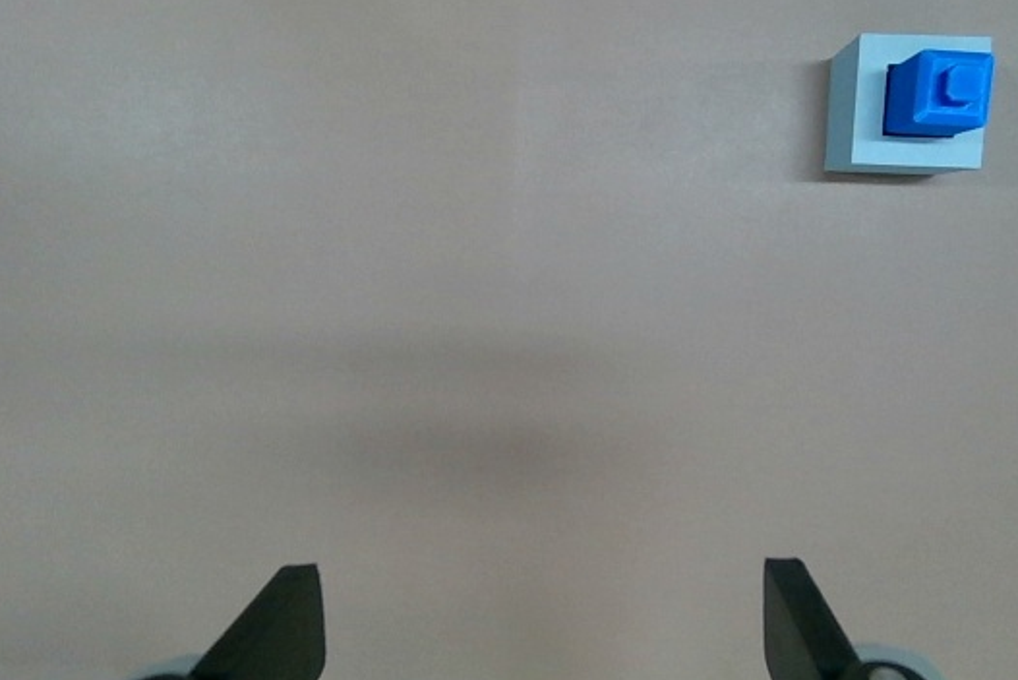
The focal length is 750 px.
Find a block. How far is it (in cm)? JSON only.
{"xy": [856, 142], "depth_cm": 52.9}
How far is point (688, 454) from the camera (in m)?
0.636
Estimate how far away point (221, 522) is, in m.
0.664
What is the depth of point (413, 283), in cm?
63.4
